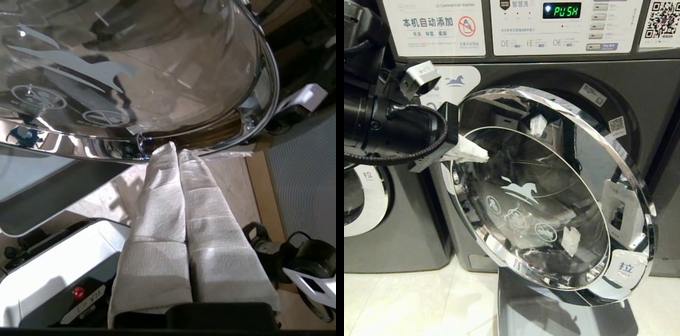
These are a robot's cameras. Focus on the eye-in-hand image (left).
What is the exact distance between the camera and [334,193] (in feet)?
4.23

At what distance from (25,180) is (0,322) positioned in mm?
387

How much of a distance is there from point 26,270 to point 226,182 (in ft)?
3.21

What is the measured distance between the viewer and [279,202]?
4.857ft

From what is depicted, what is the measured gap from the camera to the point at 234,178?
1.43 metres

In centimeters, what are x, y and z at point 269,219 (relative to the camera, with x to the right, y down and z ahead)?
(50.3, 25.5, 153.5)

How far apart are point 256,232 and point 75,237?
409mm

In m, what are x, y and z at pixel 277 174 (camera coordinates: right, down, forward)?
(0.503, 0.030, 1.428)

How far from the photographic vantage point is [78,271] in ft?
2.13

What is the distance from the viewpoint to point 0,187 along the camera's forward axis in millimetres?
773

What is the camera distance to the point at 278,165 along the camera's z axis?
1.41m

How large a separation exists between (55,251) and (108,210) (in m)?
0.36

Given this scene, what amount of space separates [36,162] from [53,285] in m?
0.37

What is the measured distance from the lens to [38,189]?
2.533 feet

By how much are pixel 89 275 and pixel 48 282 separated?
0.09 metres

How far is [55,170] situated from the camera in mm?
872

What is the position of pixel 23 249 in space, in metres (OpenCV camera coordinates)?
(-0.357, 0.199, 0.724)

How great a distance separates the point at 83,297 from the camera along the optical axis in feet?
2.15
